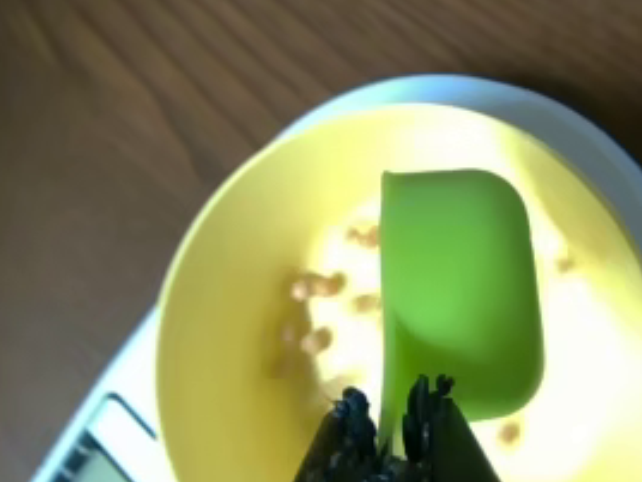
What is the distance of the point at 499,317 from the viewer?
10.7cm

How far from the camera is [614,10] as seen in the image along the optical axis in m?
0.25

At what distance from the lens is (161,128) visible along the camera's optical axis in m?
0.31

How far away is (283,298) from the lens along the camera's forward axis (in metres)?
0.23

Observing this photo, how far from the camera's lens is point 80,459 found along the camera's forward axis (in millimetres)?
274

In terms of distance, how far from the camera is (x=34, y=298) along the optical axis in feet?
1.04

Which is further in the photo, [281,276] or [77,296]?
[77,296]

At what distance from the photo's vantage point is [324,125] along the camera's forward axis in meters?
0.19

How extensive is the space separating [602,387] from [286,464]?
0.09 metres

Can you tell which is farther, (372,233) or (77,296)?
(77,296)

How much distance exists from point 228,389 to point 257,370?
0.01 metres

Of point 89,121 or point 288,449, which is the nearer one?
point 288,449

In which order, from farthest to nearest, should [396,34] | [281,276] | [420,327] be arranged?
[396,34] > [281,276] > [420,327]

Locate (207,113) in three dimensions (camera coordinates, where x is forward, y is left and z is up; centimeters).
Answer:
(30.2, 4.3, 4.9)

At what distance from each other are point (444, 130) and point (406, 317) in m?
0.08

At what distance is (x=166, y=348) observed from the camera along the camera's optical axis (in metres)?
0.20

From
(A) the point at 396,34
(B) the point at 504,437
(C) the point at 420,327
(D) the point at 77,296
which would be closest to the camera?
(C) the point at 420,327

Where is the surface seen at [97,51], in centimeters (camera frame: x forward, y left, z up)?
(32.7, 9.3, 7.9)

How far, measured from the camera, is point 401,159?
0.20m

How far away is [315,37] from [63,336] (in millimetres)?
150

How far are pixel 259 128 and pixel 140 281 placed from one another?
0.242 feet

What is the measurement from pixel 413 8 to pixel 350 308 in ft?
0.39

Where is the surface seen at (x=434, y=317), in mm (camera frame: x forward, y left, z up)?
(106, -16, -10)
